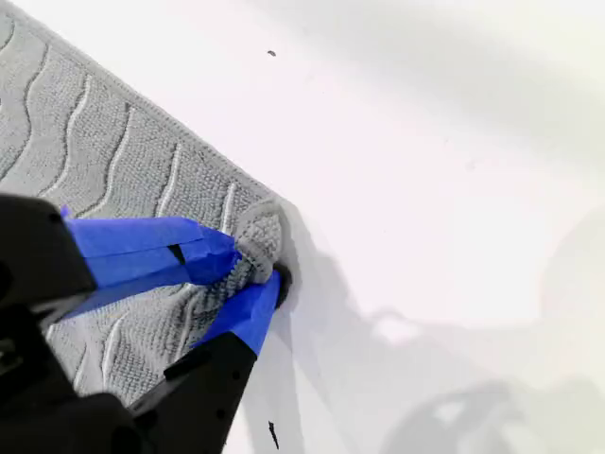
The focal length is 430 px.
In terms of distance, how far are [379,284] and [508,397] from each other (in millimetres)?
50

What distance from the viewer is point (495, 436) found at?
5.09 inches

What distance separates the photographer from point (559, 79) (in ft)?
0.428

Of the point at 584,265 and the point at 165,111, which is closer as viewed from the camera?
the point at 584,265

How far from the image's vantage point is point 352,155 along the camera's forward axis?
0.495 feet

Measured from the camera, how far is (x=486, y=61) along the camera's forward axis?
13.8 cm

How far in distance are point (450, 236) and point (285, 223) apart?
5.8 cm

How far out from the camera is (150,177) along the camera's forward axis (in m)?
0.169

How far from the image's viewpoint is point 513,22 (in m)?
0.135

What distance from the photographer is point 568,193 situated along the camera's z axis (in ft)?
0.419

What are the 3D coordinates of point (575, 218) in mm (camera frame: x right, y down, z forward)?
(80, -3, 127)

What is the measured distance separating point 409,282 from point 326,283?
0.095 feet

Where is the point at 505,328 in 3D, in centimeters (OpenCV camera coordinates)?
(6.1, 3.1, 13.1)

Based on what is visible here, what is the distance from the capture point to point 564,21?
0.130 meters

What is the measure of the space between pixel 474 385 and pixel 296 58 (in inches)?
5.04

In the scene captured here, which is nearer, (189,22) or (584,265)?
(584,265)

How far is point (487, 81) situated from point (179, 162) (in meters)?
0.113

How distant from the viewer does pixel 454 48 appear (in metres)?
0.141

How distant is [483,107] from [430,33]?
1.23 inches

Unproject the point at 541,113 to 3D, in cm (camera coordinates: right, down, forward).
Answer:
(7.2, -3.5, 13.2)
